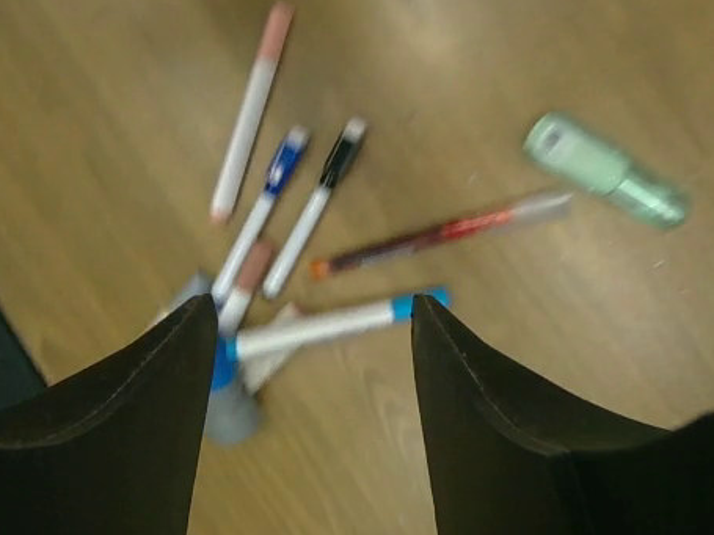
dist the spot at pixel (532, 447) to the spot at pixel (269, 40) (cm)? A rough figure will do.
30 cm
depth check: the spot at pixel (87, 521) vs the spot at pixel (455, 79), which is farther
the spot at pixel (455, 79)
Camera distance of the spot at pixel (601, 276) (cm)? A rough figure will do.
33 cm
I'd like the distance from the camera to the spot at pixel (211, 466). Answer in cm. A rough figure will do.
38 cm
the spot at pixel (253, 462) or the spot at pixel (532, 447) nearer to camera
the spot at pixel (532, 447)
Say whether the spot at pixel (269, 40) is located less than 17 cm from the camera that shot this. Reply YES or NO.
NO
